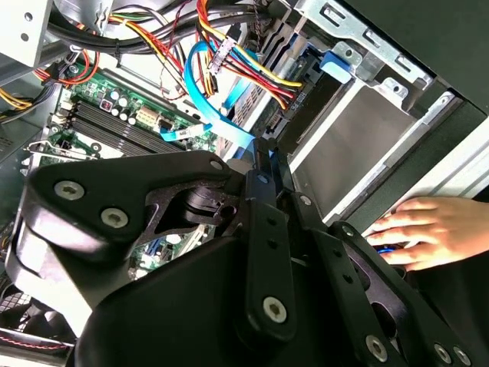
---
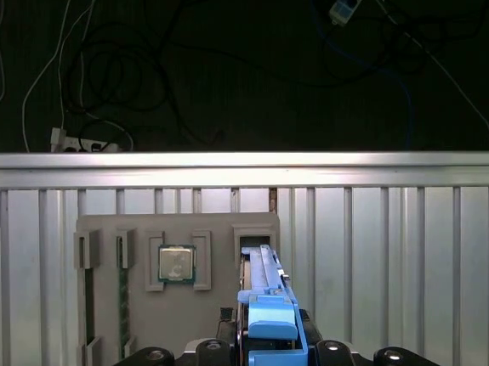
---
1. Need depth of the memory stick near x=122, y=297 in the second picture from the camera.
Approx. 32.1 cm.
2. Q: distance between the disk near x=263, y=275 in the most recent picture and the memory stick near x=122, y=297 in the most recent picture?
Approx. 19.1 cm.
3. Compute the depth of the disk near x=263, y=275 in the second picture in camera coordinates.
Approx. 19.2 cm.
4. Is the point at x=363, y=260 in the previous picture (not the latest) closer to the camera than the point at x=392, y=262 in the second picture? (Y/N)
Y.
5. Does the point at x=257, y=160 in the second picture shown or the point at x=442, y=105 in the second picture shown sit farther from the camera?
The point at x=442, y=105 in the second picture shown.
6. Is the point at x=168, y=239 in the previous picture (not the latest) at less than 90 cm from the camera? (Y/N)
Y.
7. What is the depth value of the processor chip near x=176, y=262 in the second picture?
Approx. 32.8 cm.
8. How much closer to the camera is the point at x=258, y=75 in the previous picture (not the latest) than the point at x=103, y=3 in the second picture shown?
102.6 cm.
